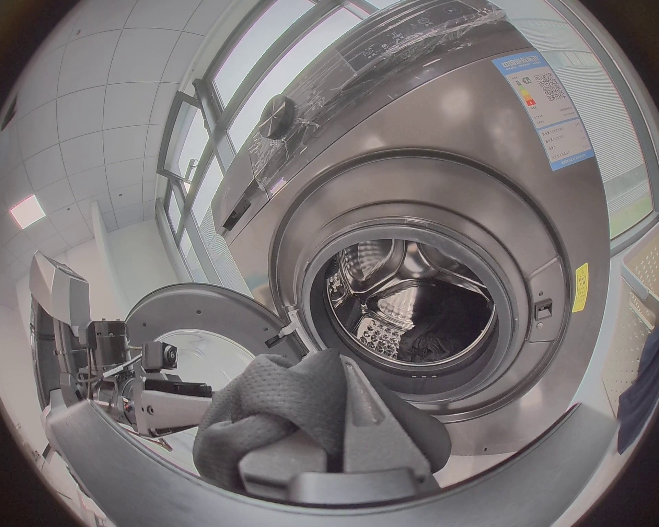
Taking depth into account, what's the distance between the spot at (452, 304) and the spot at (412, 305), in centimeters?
From the spot at (452, 304) to the spot at (412, 305) it is 12.4 cm.

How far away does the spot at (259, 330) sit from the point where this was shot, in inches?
The spot at (259, 330) is at a depth of 11.9 in.

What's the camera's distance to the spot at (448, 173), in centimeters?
From where the picture was taken, the spot at (448, 173) is about 13.4 cm away.

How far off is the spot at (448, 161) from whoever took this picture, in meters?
The spot at (448, 161) sits 0.128 m from the camera.

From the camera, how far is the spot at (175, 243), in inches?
From the viewpoint of this photo, the spot at (175, 243) is 112.3 in away.

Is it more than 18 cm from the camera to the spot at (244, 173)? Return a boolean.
True

